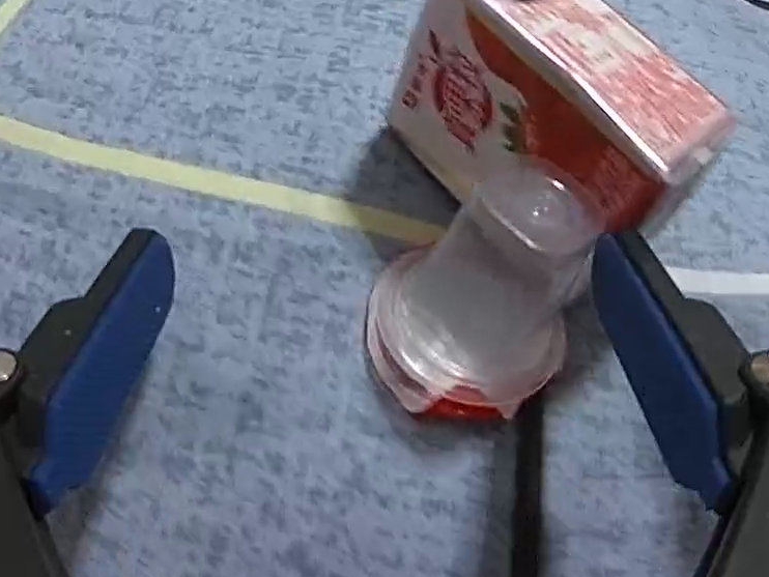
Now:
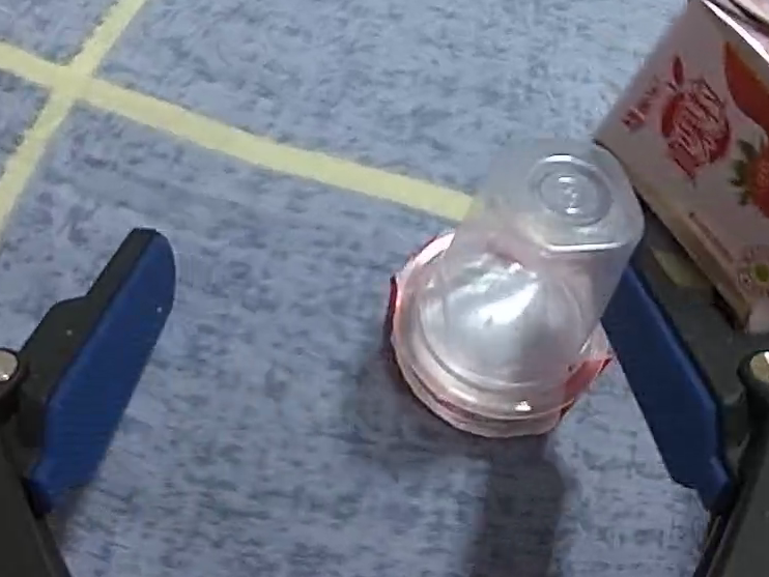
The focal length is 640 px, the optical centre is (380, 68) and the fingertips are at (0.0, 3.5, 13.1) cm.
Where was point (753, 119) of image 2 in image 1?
[507, 80]
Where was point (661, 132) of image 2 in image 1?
[436, 106]
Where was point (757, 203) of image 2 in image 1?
[536, 167]
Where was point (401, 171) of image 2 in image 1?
[192, 161]
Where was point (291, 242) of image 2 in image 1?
[91, 223]
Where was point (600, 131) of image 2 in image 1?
[389, 114]
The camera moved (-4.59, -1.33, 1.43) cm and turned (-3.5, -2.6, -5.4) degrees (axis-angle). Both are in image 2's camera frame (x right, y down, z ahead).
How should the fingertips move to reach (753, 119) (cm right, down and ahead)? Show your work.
In image 1: (507, 80)
Lens distortion: too large to triangulate
Estimated depth ≈ 11.7 cm
Right of the camera ≈ 7.8 cm
Down from the camera ≈ 1.1 cm
From the fingertips = (right, down, depth) - fingertips = (7.8, 1.1, 11.7) - (0.0, 3.5, 13.1) = (7.8, -2.4, -1.4) cm
Between the fingers? no
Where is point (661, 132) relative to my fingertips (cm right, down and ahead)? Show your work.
In image 1: (436, 106)
Lens distortion: too large to triangulate
Estimated depth ≈ 13.8 cm
Right of the camera ≈ 6.5 cm
Down from the camera ≈ 1.5 cm
From the fingertips = (right, down, depth) - fingertips = (6.5, 1.5, 13.8) - (0.0, 3.5, 13.1) = (6.5, -2.0, 0.7) cm
Between the fingers? no
